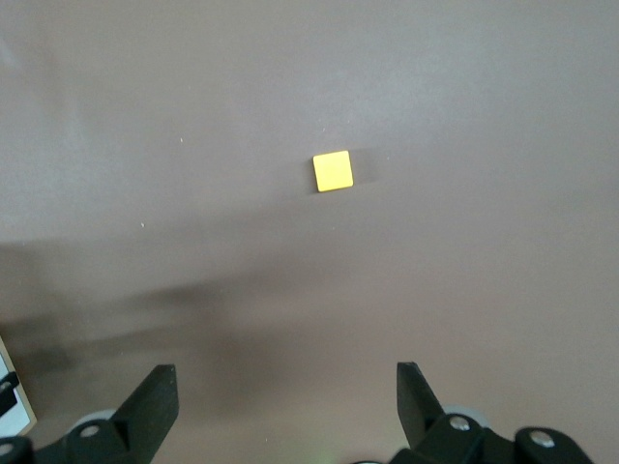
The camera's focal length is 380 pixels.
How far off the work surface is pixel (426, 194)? 0 mm.
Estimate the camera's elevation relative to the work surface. 577 mm.
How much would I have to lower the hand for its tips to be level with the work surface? 431 mm.
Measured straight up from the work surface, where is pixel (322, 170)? 40 mm.
